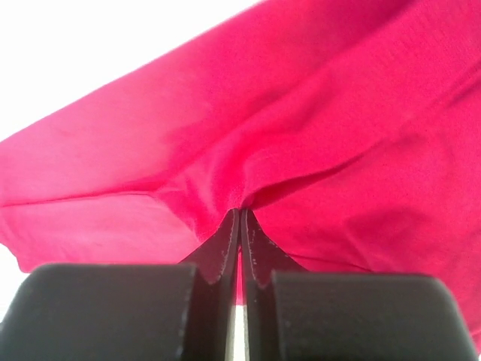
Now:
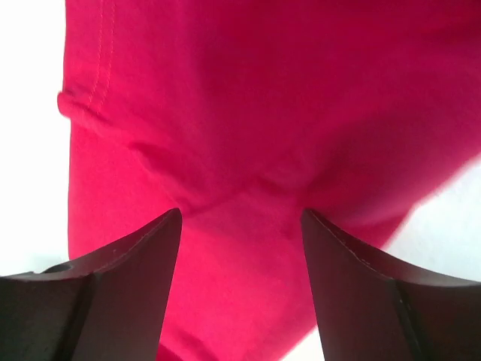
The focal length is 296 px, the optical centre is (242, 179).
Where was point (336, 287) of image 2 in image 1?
on the gripper
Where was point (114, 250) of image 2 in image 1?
on the gripper
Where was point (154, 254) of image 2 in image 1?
on the gripper
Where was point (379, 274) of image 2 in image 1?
on the gripper
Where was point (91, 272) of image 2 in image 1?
on the gripper
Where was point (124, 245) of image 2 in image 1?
on the gripper
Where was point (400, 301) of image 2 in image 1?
on the gripper
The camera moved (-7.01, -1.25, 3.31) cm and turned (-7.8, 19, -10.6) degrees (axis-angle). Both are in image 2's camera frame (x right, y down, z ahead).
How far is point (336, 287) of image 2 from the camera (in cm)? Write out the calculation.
Match in image 1: it moves with the camera, so can't triangulate
Depth by eye: about 9.6 cm
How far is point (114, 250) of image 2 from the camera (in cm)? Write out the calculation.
Match in image 1: it moves with the camera, so can't triangulate
Depth by eye: about 9.0 cm
